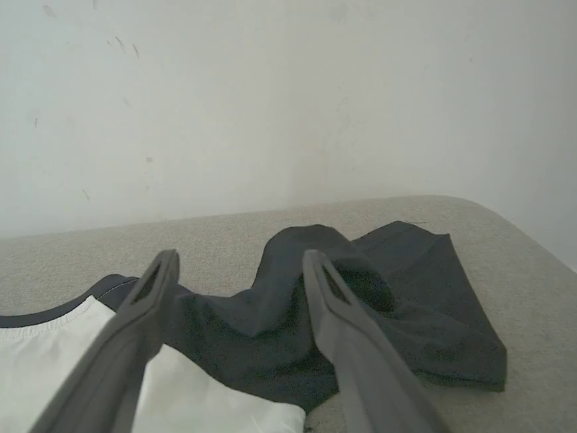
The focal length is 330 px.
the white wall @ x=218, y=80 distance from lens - 43.0 centimeters
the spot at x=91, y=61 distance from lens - 39.6 centimeters
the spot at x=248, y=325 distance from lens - 19.9 centimeters
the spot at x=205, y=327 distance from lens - 20.1 centimeters
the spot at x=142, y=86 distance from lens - 42.1 centimeters
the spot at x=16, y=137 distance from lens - 43.5 centimeters
